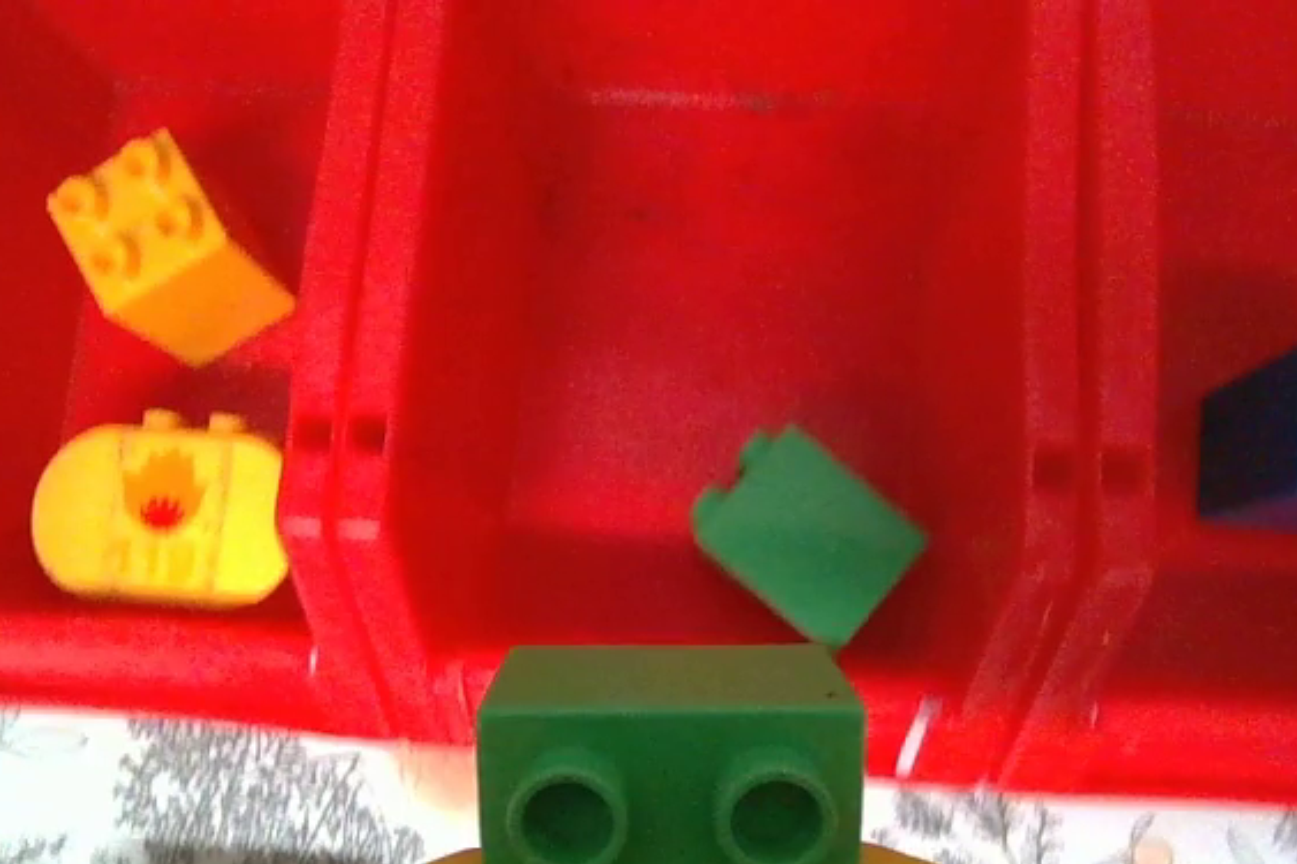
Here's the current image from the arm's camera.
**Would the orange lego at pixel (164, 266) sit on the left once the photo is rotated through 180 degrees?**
no

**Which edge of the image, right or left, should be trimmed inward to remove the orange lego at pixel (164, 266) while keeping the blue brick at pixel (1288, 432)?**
left

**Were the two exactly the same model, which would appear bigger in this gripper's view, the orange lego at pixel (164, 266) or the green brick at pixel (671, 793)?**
the green brick

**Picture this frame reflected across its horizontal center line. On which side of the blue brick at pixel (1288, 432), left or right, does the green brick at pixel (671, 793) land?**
left

